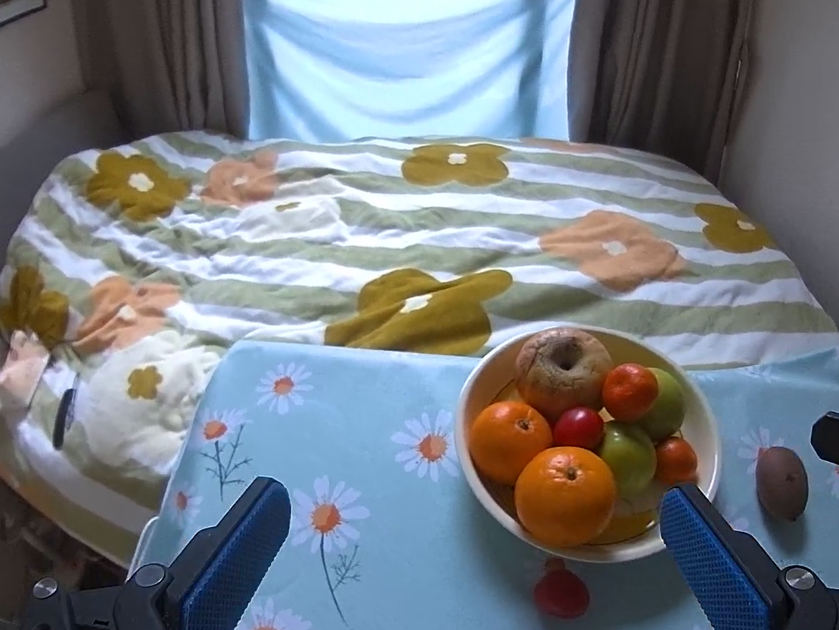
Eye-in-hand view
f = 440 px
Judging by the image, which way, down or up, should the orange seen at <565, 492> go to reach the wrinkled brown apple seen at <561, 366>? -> Up
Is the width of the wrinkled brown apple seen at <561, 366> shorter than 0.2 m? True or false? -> True
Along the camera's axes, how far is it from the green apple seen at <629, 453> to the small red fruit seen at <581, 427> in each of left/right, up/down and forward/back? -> Left by 0.031 m; up by 0.017 m; forward by 0.008 m
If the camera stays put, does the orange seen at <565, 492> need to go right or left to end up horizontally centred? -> Left
